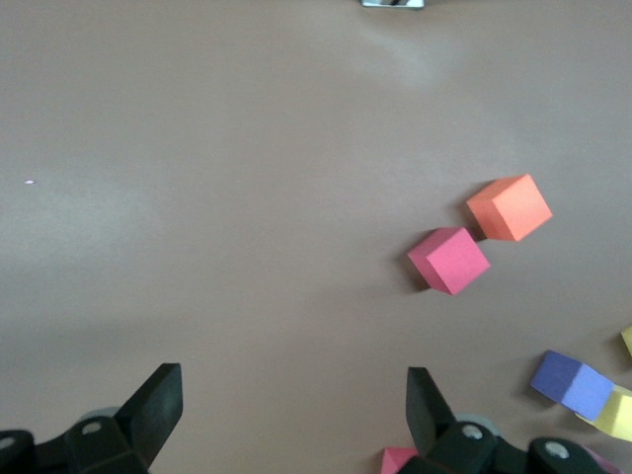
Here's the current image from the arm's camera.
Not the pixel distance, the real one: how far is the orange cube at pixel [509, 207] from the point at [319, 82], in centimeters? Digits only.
28.2
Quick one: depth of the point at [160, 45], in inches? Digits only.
17.7
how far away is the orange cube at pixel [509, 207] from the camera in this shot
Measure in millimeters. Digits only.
467
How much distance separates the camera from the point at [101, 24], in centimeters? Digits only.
43.8
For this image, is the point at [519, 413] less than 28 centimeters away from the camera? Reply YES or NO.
NO
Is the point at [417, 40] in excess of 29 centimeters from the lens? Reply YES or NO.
YES
